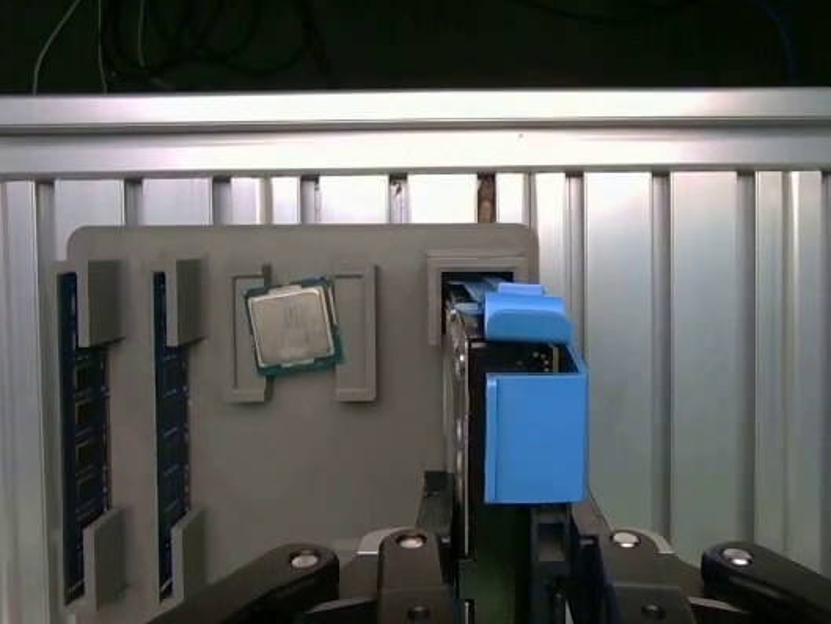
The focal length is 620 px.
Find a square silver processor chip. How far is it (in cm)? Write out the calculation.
Position in the image: (291, 316)
Edge pixels: (285, 286), (299, 366)
Apparent size = sqrt((299 - 285)^2 + (366 - 286)^2) = 81 px
True size ≈ 3.4 cm
Depth = focal length * true size / apparent size = 620 * 3.4 / 81 = 26.0 cm
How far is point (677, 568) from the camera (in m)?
0.10
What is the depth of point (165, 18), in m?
1.09
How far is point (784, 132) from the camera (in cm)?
28.5
